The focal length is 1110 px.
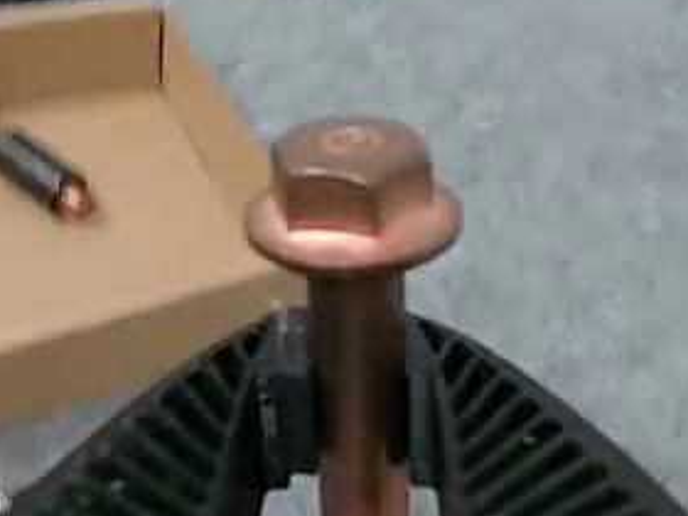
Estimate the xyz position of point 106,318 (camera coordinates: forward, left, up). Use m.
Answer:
(0.341, 0.071, -0.018)

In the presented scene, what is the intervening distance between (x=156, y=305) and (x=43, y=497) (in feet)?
0.812

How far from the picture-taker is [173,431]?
0.110 metres

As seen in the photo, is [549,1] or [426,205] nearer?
[426,205]

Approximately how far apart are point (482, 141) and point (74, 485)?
39.5cm

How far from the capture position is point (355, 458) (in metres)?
0.130

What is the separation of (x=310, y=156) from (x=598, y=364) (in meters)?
0.304

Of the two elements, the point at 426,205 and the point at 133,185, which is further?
the point at 133,185

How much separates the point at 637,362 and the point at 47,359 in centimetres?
20.3

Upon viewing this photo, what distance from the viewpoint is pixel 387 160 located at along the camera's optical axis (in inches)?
4.50

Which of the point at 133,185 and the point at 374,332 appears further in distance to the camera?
the point at 133,185

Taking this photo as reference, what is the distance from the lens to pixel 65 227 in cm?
42.5

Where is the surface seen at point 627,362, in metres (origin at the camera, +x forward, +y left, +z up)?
(0.402, -0.102, -0.037)

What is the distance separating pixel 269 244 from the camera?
11.7 cm

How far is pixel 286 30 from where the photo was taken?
0.531 metres

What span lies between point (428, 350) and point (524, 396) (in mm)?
15

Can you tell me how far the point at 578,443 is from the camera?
10.6 centimetres

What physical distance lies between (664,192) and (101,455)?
396mm

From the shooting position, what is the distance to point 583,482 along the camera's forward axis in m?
0.104

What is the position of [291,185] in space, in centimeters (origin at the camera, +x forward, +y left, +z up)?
(11.4, 0.5, 0.7)

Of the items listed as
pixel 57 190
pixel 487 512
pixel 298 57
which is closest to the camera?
pixel 487 512

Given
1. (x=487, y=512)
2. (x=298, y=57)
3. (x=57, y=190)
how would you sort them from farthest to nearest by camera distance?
(x=298, y=57) → (x=57, y=190) → (x=487, y=512)

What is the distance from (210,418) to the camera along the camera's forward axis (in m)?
0.113
